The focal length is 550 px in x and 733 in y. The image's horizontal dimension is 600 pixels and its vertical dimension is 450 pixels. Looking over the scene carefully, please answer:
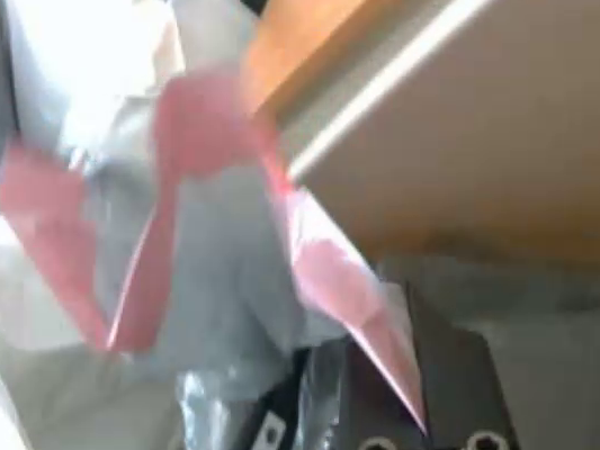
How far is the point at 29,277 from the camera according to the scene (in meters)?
0.385

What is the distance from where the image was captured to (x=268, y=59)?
0.505 m

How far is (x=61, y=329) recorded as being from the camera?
15.41 inches

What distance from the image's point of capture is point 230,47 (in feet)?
2.338

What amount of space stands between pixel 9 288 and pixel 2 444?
0.240ft

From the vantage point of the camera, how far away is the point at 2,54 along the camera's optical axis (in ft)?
2.213

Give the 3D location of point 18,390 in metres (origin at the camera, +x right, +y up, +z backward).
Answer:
(-0.185, -0.083, -0.381)

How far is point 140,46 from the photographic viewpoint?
0.635 metres

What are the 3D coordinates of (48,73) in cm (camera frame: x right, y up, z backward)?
(-28.7, 13.0, -67.9)

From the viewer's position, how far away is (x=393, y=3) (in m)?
0.352

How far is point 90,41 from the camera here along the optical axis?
0.672 m

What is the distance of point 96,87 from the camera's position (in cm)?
65.8

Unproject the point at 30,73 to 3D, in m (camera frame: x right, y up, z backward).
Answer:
(-0.308, 0.130, -0.681)
